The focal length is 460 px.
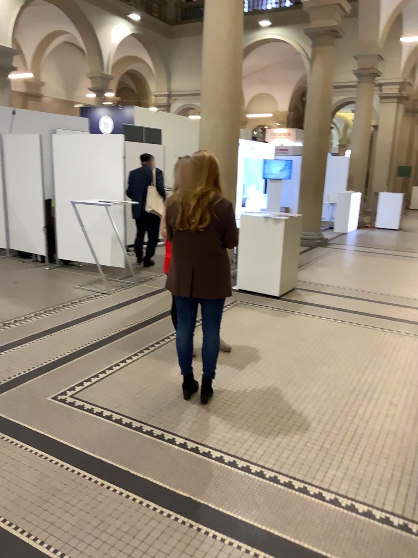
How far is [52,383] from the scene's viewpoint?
3.34 metres

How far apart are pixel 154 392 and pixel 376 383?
1.68 meters

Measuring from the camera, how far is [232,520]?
210 cm

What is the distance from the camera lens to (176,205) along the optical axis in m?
2.90

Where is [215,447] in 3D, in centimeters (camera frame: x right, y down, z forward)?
(3, 97, 265)

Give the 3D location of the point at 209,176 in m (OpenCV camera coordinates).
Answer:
(-0.01, -0.62, 2.87)

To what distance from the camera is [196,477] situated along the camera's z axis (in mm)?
2398

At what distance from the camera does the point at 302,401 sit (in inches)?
127

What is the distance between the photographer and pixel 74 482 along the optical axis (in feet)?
7.66

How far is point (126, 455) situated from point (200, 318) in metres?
0.96

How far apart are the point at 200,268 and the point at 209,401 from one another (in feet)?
3.04

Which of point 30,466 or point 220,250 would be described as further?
point 220,250

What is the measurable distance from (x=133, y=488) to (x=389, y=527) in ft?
4.00

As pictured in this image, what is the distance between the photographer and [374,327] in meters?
4.81

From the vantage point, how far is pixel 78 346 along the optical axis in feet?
13.1

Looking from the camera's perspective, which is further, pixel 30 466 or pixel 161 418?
pixel 161 418

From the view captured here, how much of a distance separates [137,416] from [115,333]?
1.50 m

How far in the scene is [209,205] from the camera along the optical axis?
2.84 meters

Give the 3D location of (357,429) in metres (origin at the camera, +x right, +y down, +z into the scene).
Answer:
(0.92, 0.95, 2.89)

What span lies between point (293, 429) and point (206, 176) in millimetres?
1652
